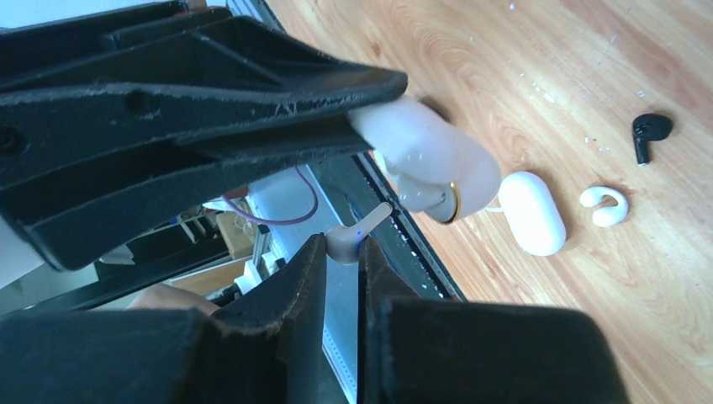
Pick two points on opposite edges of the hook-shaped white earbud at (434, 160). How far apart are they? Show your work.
True span ≈ 4.5 cm
Opposite edges: (397, 100), (468, 214)
Span in pixels = √((468 − 397)² + (214 − 100)²) = 134 px
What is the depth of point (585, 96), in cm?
23.3
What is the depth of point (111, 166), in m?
0.115
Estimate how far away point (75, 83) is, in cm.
10.5
